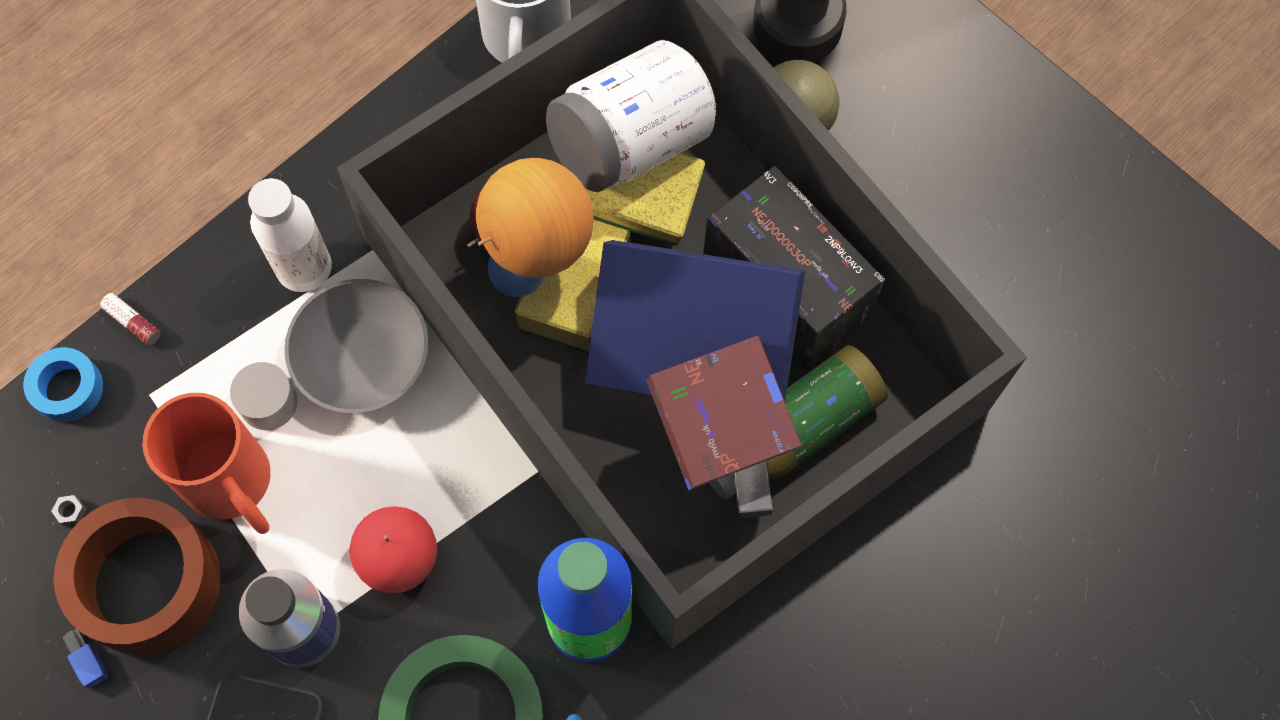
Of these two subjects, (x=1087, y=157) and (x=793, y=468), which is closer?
(x=793, y=468)

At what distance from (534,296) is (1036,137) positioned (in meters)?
0.430

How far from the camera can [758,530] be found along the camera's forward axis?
1.135 meters

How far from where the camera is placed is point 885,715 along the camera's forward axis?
109.4 centimetres

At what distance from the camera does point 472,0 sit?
228.7 cm

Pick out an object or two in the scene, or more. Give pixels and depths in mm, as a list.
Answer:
- block (753, 491): 1088 mm

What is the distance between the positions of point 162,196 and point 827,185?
131.2cm

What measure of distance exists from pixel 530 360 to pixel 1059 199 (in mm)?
438

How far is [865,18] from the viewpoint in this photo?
1.286 m

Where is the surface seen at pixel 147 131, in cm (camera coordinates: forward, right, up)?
(221.0, -70.1, 32.5)

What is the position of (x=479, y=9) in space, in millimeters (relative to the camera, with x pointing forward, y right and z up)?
(1223, -126, 276)

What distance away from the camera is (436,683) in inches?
43.27

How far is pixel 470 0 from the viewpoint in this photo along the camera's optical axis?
228.7cm

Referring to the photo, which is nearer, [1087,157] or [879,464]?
[879,464]

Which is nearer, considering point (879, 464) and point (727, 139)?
point (879, 464)

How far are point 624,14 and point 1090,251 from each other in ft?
1.336

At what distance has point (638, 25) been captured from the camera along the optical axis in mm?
1197

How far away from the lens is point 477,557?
113.0 centimetres
